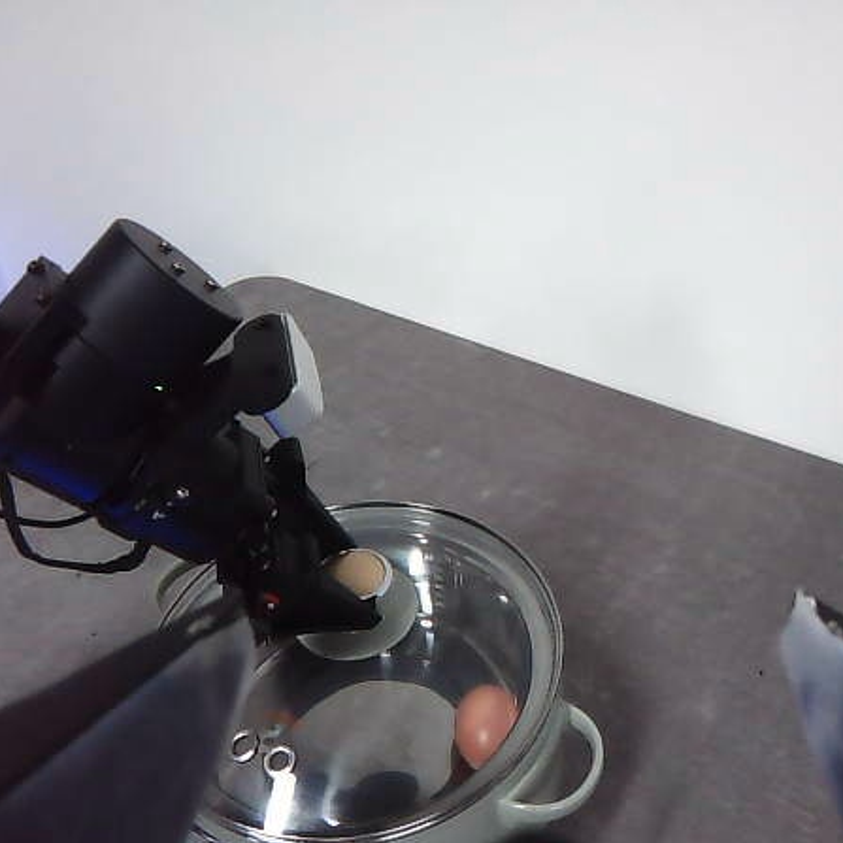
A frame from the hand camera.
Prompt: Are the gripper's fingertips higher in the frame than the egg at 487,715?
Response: Yes

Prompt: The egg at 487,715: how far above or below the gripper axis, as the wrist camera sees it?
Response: Down 10.5 inches

